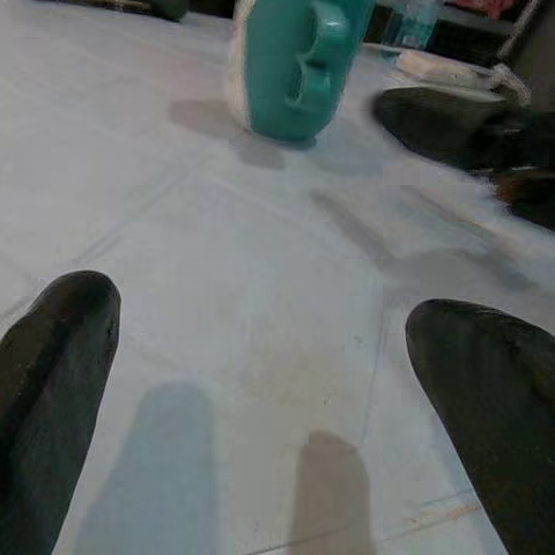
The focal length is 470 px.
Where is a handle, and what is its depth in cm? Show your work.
Location: (312, 97)
Opposite edges: (303, 53), (337, 62)
Size in the image = √((337 − 303)² + (62 − 53)²) = 35 px
True size ≈ 2.0 cm
Distance = focal length × true size ÷ size in the image = 470 × 2.0 ÷ 35 = 26.9 cm
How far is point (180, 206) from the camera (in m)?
0.222
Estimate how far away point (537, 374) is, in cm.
6.7
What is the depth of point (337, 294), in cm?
19.5
